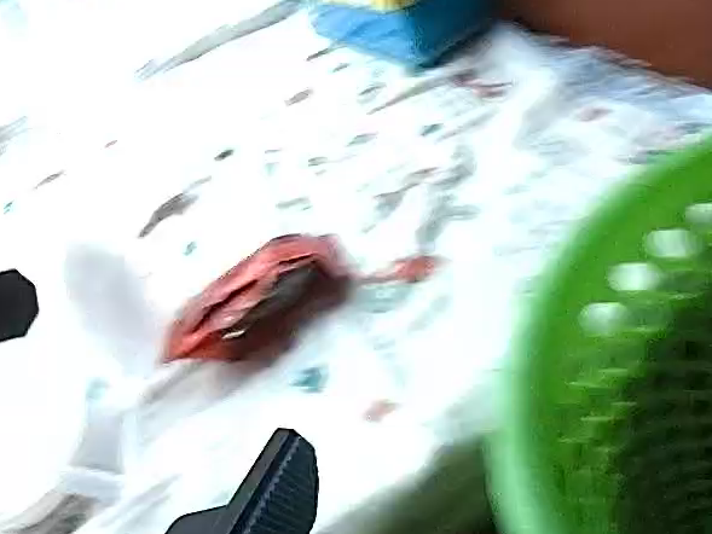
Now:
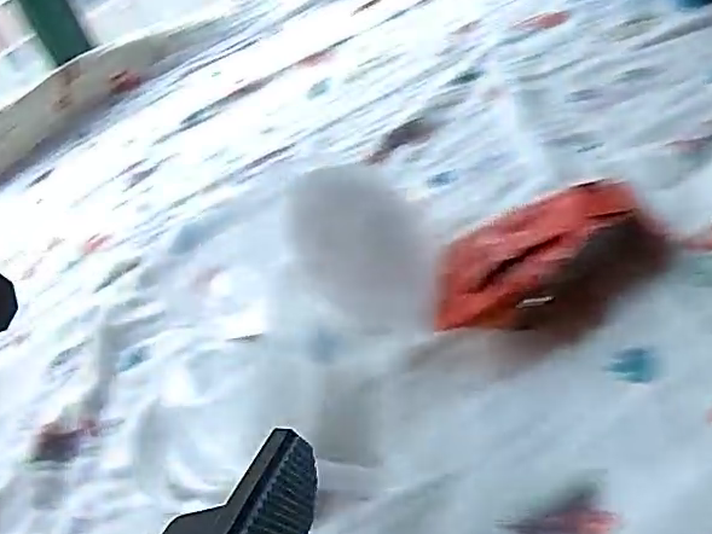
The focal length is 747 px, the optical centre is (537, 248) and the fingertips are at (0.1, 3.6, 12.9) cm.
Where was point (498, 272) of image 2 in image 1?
[208, 315]
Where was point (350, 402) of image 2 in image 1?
[108, 433]
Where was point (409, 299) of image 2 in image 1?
[147, 344]
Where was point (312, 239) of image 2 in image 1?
[77, 301]
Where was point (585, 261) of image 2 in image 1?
[276, 300]
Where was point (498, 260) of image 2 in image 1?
[209, 305]
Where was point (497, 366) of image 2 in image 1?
[214, 392]
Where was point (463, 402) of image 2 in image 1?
[187, 424]
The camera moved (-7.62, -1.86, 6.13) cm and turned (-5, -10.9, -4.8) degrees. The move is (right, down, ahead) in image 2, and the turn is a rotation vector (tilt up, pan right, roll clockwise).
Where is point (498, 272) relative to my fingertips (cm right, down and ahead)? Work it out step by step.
Same point in image 1: (208, 315)
Lens distortion: too large to triangulate
Depth ≈ 29.6 cm
Right of the camera = (x - centre x) × depth / focal length = (498 - 537) × 29.6 / 747 = -1.5 cm
Down from the camera = (y - centre y) × depth / focal length = (272 - 248) × 29.6 / 747 = 1.0 cm
Offset = (right, down, depth) - fingertips = (-1.5, 1.0, 29.6) - (0.1, 3.6, 12.9) = (-1.6, -2.6, 16.7) cm
Between the fingers? no
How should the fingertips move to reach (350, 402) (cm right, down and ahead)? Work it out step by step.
Same point in image 1: (108, 433)
Lens distortion: too large to triangulate
Depth ≈ 30.1 cm
Right of the camera ≈ -7.8 cm
Down from the camera ≈ 6.4 cm
Offset = (right, down, depth) - fingertips = (-7.8, 6.4, 30.1) - (0.1, 3.6, 12.9) = (-7.9, 2.8, 17.2) cm
Between the fingers? no
